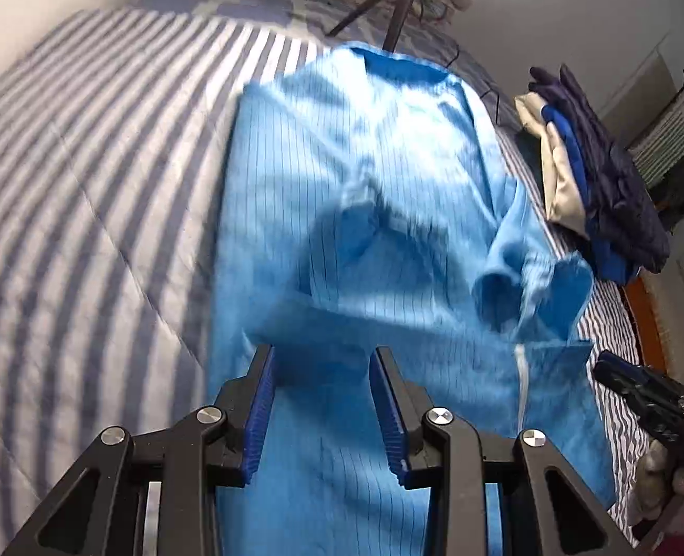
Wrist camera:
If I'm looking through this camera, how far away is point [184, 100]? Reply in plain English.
The distance from the camera to point [184, 100] is 20.4 cm.

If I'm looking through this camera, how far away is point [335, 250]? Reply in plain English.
The distance from the camera to point [335, 250] is 15.8 cm.

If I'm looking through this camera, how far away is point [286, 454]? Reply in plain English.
The distance from the camera to point [286, 454] is 12.3 cm.

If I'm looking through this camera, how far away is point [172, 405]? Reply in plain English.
The distance from the camera to point [172, 405] is 11.7 cm.

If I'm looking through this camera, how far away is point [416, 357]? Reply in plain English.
The distance from the camera to point [416, 357] is 15.2 cm.

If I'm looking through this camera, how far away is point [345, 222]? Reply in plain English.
The distance from the camera to point [345, 222] is 16.3 cm.

